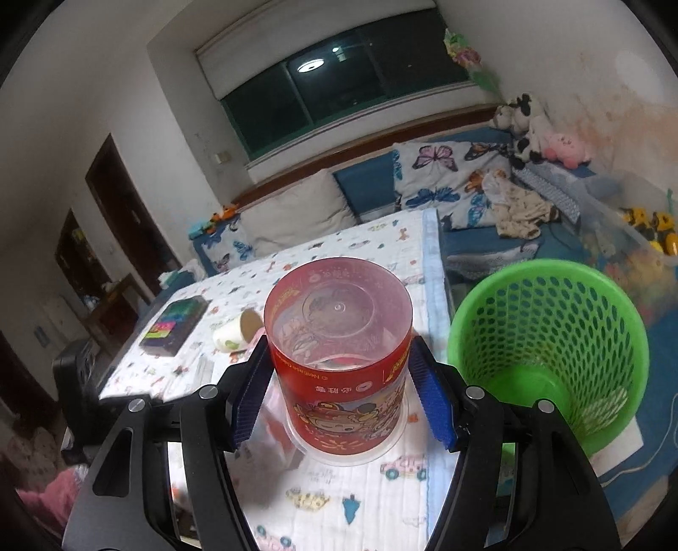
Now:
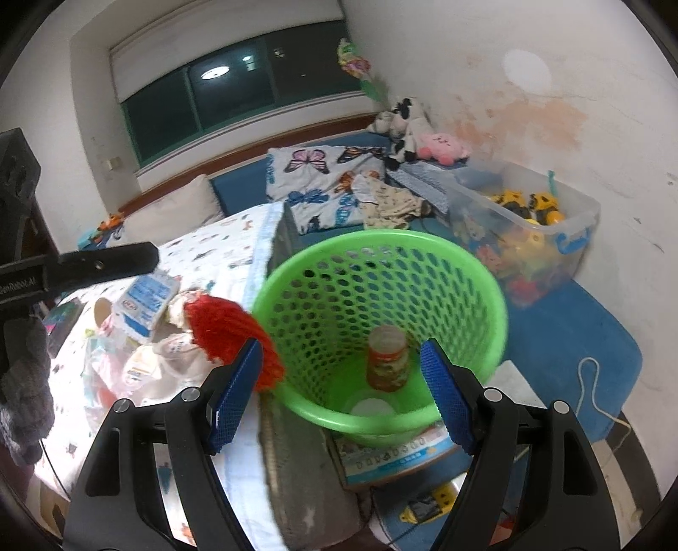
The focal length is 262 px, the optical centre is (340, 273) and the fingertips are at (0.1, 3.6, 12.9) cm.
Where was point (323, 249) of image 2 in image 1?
[505, 276]
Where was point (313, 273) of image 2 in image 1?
[493, 300]
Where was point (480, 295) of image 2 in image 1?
[630, 335]
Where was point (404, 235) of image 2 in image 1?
[571, 267]
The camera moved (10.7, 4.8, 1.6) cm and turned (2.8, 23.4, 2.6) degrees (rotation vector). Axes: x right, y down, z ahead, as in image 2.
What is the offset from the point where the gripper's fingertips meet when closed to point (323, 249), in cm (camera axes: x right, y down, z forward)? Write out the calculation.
Same point in image 1: (505, 276)
Lens distortion: too large to triangulate
Depth by eye ≈ 35.3 cm
Right of the camera = (x - centre x) * depth / focal length = (323 - 340) * 35.3 / 262 = -2.3 cm
Down from the camera = (y - centre y) * depth / focal length = (249 - 273) * 35.3 / 262 = -3.2 cm
From the fingertips = (right, down, depth) - fingertips = (-2.3, -3.2, 35.3) - (0.1, 3.6, 12.9) = (-2.4, -6.8, 22.4) cm
Between the fingers? no
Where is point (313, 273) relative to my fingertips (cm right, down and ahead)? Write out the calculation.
Same point in image 1: (493, 300)
Lens distortion: too large to triangulate
Depth by eye ≈ 35.8 cm
Right of the camera = (x - centre x) * depth / focal length = (313 - 340) * 35.8 / 262 = -3.7 cm
Down from the camera = (y - centre y) * depth / focal length = (273 - 273) * 35.8 / 262 = 0.0 cm
From the fingertips = (right, down, depth) - fingertips = (-3.7, 0.0, 35.8) - (0.1, 3.6, 12.9) = (-3.8, -3.6, 22.9) cm
Between the fingers? no
